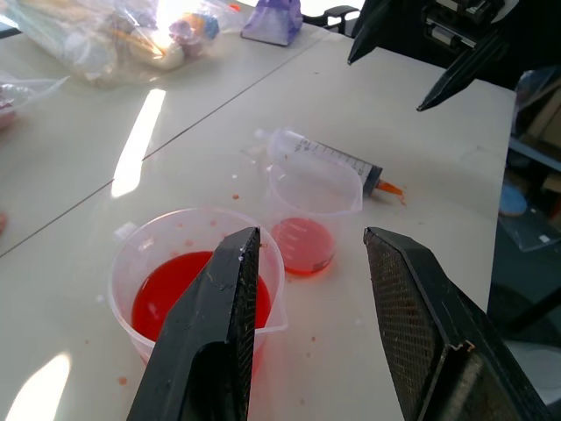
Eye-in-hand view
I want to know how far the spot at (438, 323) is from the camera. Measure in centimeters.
The spot at (438, 323) sits about 6.1 centimeters away.
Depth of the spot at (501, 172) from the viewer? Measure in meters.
It's roughly 0.473 meters from the lens.
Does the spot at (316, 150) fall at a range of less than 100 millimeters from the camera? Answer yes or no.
No
